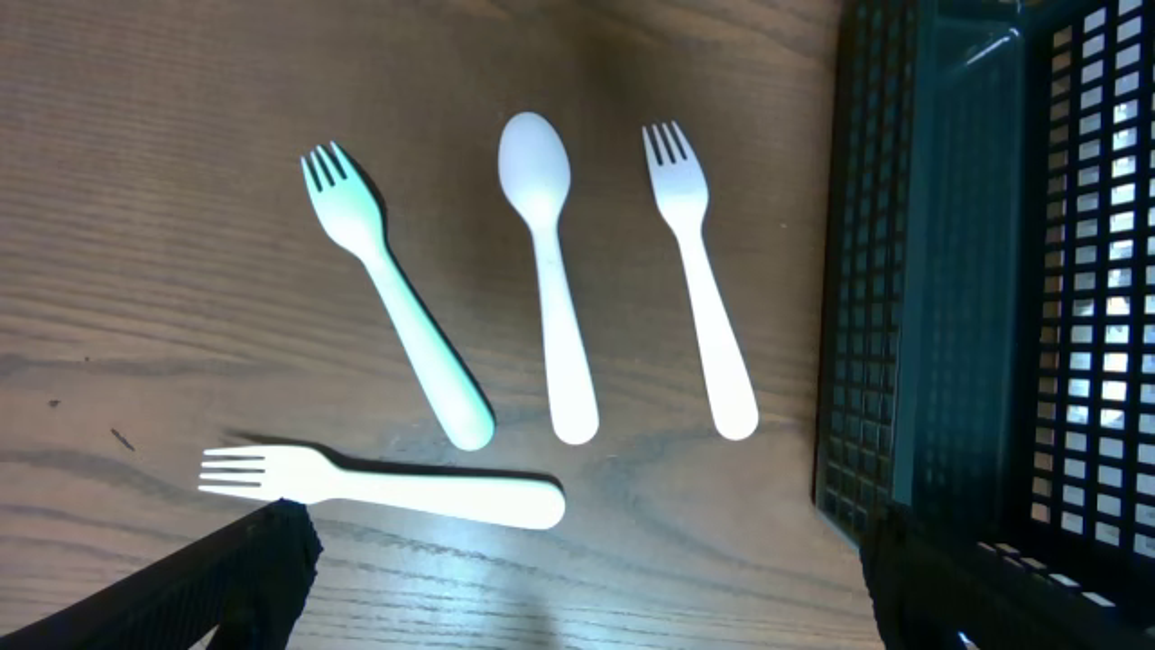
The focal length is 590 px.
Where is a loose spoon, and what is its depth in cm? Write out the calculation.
Pixel: (547, 271)
Opposite edges: (527, 112), (566, 443)
Size in pixels = √((566 - 527)² + (443 - 112)²) = 333 px
Physical size ≈ 16.1 cm
Depth = focal length · physical size / size in pixels = 590 · 16.1 / 333 = 28.5 cm
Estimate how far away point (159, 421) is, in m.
0.265
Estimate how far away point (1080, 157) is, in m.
0.272
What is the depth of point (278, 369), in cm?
27.0
